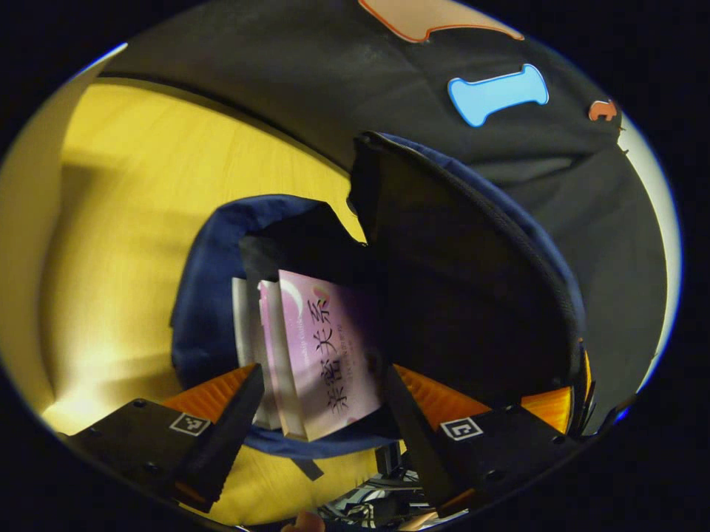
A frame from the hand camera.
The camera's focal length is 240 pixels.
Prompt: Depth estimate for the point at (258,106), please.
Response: Around 298 millimetres.

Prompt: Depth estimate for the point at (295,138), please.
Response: Around 406 millimetres.

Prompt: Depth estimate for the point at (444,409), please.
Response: Around 86 millimetres.

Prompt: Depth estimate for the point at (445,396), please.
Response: Around 99 millimetres.

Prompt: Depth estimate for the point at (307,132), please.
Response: Around 380 millimetres.

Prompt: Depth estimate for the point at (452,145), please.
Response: Around 380 millimetres.

